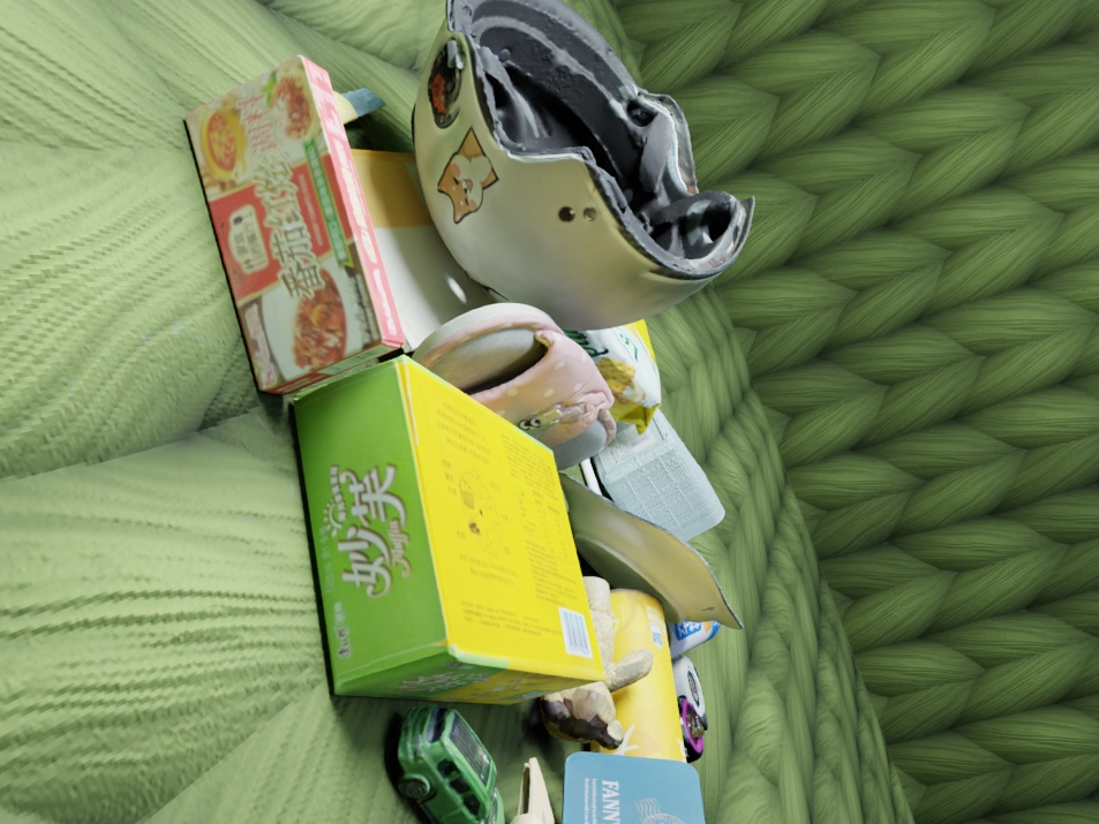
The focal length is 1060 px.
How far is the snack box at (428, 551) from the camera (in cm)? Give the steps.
Endpoints: (408, 357), (465, 703)
Physical size ~ 19.7 cm
Apparent size = sqrt((465 - 408)**2 + (703 - 357)**2) = 351 px
Distance from the camera = focal length * physical size / apparent size = 1060 * 19.7 / 351 = 59.5 cm
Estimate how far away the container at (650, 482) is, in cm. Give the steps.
Endpoints: (618, 423), (695, 536)
Physical size ~ 13.4 cm
Apparent size = sqrt((695 - 618)**2 + (536 - 423)**2) = 137 px
Distance from the camera = focal length * physical size / apparent size = 1060 * 13.4 / 137 = 103.7 cm
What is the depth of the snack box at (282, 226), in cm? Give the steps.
Endpoints: (269, 70), (351, 366)
Physical size ~ 15.3 cm
Apparent size = sqrt((351 - 269)**2 + (366 - 70)**2) = 307 px
Distance from the camera = focal length * physical size / apparent size = 1060 * 15.3 / 307 = 52.8 cm
